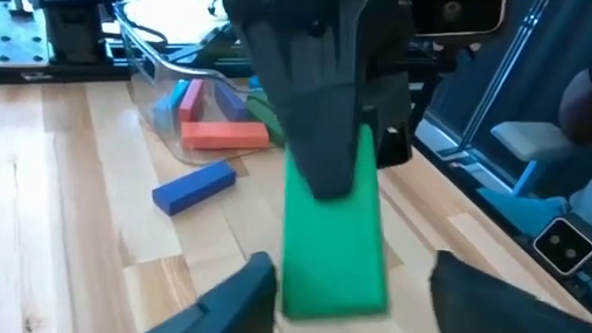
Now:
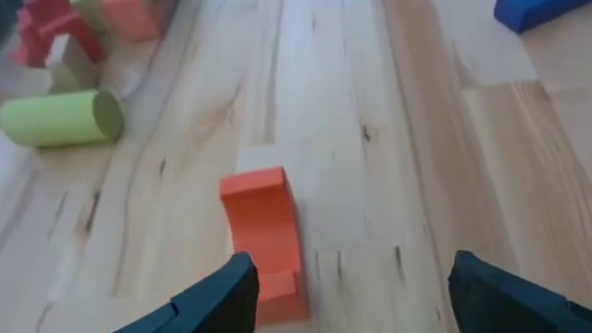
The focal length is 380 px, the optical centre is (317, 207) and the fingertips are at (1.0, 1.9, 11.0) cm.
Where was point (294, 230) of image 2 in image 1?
out of view
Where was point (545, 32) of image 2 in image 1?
[190, 213]
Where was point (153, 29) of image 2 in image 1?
out of view
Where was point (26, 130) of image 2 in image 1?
out of view
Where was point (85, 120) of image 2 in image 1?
out of view
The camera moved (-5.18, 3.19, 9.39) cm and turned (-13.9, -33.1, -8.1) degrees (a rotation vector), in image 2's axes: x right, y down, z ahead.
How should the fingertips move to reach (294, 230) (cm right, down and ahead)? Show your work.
In image 1: out of view, so can't triangulate
Depth by eye ≈ 17.1 cm
Right of the camera = (x - centre x) × depth / focal length = (294 - 317) × 17.1 / 380 = -1.0 cm
Down from the camera = (y - centre y) × depth / focal length = (230 - 207) × 17.1 / 380 = 1.0 cm
Offset = (right, down, depth) - fingertips = (-1.0, 1.0, 17.1) - (1.0, 1.9, 11.0) = (-2.0, -0.9, 6.1) cm
Between the fingers? no
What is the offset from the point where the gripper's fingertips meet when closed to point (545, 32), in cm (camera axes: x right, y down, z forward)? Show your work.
In image 1: (190, 213)
Lens distortion: small
Without the rotation = (190, 213) rotated by (13.9, 33.1, 8.1) degrees = (424, 115)
Shift in x = 424 - 545 = -121 px
Pixels from centre = 424 - 317 = 107 px
Depth = (focal length × move right - pixels from centre × move ahead) / shift = (380 × (-5.18) - 107 × 9.39) / (-121) = (-1968.4 - 1004.73) / (-121) = -2973.13 / (-121) = 24.6 cm
Right of the camera ≈ 15.0 cm
Down from the camera ≈ -11.5 cm
Offset = (right, down, depth) - fingertips = (15.0, -11.5, 24.6) - (1.0, 1.9, 11.0) = (14.0, -13.4, 13.6) cm
Between the fingers? no
